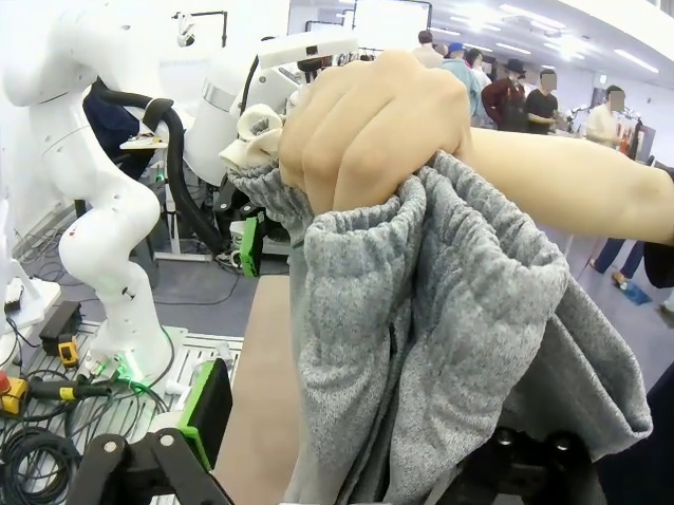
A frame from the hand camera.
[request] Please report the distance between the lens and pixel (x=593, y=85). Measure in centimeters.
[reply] 481.1 centimeters
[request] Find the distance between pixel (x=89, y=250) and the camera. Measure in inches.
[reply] 20.9 inches
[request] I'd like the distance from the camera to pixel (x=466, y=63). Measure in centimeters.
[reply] 354.5 centimeters
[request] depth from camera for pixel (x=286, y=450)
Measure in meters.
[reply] 0.504 meters
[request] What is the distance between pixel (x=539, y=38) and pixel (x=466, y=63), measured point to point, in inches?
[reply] 92.9 inches
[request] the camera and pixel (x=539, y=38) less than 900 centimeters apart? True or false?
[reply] true
